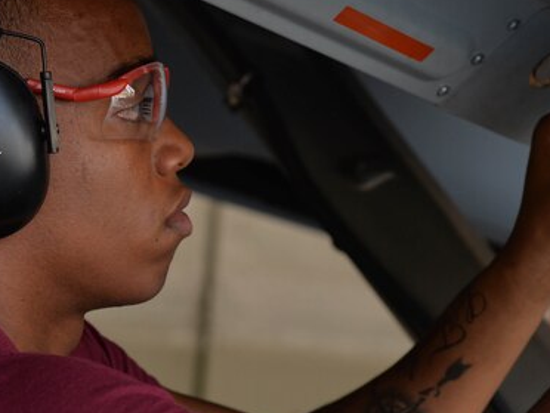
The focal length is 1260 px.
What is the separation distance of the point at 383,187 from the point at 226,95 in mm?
250

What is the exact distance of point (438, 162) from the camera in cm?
238

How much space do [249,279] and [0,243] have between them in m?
7.91

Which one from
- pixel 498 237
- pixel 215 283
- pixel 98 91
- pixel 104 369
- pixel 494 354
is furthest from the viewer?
pixel 215 283

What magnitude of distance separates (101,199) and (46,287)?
81mm

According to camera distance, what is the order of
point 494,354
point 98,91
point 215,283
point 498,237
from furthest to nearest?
point 215,283 → point 498,237 → point 494,354 → point 98,91

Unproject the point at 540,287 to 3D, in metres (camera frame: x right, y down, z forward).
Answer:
(0.26, 0.08, 1.22)

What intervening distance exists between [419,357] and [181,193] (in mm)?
407

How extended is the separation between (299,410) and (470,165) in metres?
6.69

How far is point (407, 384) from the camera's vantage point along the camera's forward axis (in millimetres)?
1310

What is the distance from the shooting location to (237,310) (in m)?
8.80

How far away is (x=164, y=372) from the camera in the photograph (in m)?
8.57

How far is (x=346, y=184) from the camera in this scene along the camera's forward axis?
5.61 ft

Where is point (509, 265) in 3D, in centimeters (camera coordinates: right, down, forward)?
(23, 6, 124)

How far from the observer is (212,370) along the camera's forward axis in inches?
341

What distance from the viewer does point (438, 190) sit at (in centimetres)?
172

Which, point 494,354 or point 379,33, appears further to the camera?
point 494,354

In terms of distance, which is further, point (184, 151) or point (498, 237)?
point (498, 237)

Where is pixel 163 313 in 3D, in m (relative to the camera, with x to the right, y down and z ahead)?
(-0.76, 0.73, 8.60)

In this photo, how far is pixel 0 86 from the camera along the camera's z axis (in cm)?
86

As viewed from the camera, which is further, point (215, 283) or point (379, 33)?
point (215, 283)

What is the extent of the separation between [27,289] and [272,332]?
7947mm

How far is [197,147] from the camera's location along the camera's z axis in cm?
240
